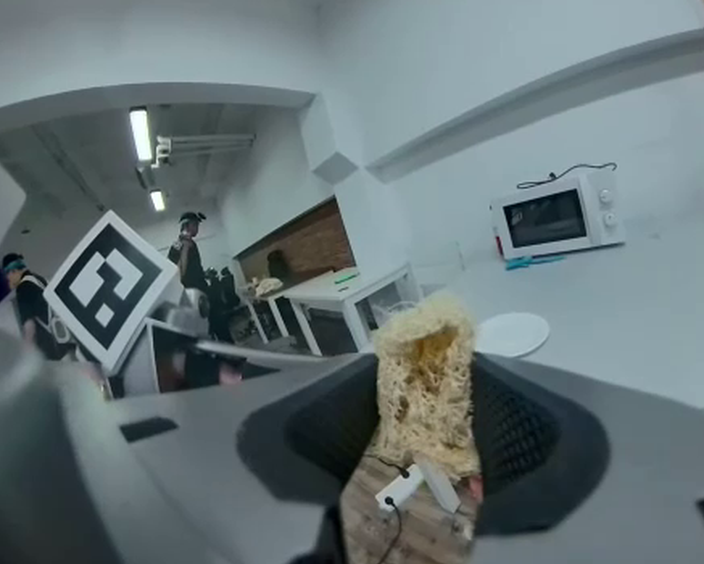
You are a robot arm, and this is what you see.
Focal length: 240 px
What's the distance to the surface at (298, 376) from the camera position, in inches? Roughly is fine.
4 in
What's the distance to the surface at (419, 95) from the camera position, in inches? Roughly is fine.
44 in
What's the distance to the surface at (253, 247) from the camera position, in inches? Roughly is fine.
185 in
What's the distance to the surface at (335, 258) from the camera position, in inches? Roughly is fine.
106 in
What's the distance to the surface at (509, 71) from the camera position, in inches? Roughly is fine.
28 in
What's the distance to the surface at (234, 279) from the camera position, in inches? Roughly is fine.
218 in
